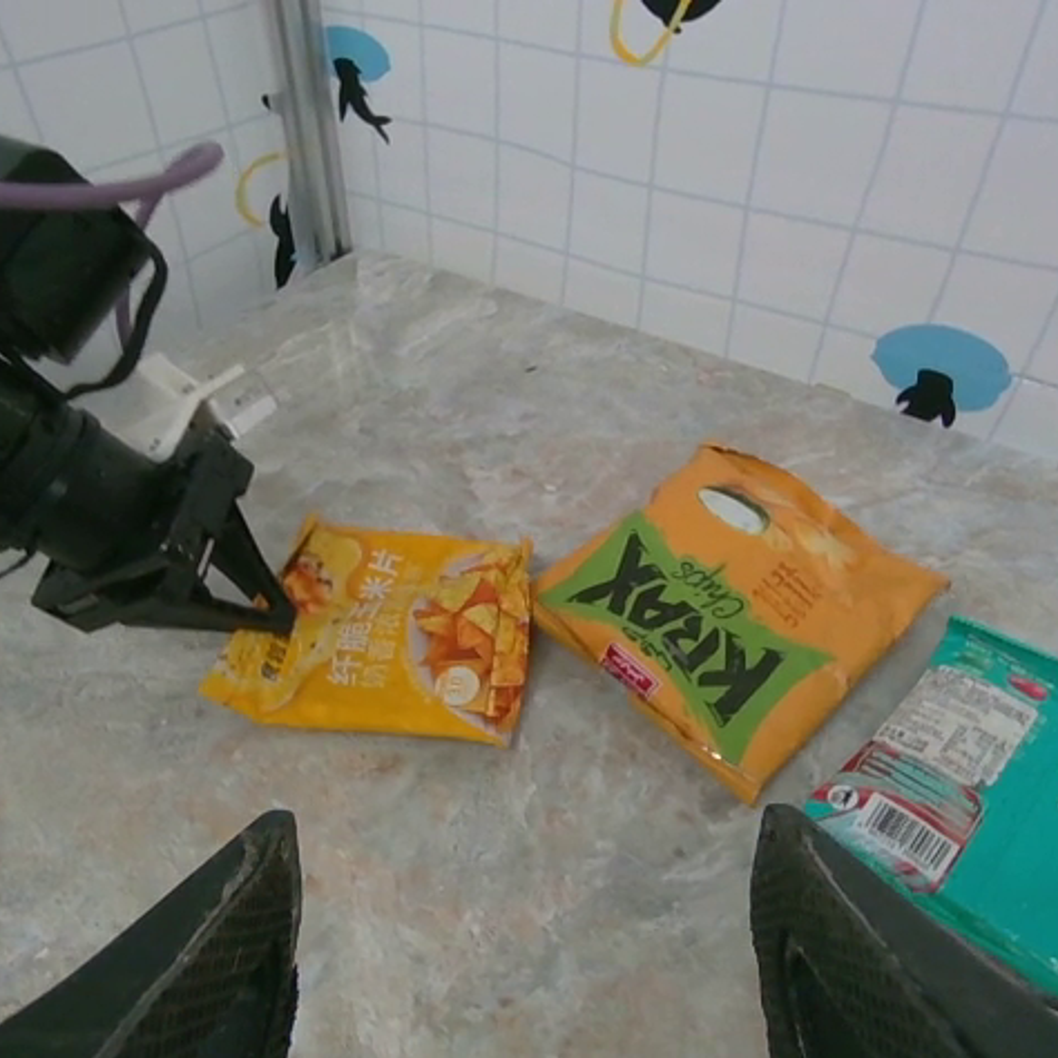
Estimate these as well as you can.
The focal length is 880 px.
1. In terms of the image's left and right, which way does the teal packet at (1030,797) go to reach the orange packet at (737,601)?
left
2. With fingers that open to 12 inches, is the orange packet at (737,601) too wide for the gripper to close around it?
no
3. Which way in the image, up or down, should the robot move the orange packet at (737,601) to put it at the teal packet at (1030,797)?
down
